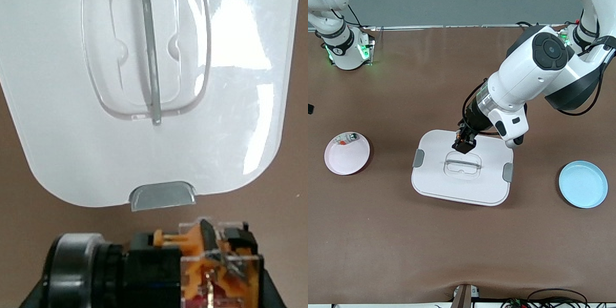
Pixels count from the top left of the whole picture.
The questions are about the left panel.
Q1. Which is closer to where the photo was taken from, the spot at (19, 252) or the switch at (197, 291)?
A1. switch at (197, 291)

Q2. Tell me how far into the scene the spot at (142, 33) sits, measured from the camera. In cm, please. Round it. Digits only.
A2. 31

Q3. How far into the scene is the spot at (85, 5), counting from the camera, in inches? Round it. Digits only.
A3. 12

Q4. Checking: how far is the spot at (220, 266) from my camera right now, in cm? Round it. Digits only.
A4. 12

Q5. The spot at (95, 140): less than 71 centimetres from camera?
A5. Yep.

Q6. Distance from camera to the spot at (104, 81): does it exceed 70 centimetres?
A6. Nope.

